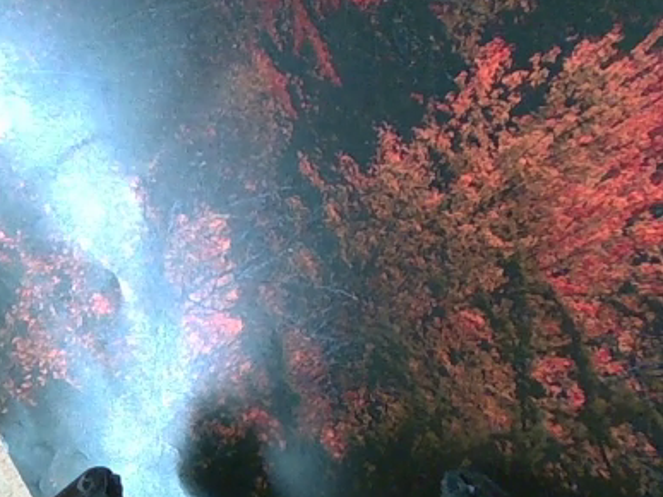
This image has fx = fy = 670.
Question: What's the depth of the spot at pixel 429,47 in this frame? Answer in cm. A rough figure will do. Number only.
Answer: 9

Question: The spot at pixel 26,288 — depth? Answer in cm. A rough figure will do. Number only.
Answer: 11

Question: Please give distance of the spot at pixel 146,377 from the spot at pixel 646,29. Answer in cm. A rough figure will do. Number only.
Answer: 9

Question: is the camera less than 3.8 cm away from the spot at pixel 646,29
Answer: Nope

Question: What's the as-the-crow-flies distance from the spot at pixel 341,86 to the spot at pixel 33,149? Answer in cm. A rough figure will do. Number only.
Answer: 5

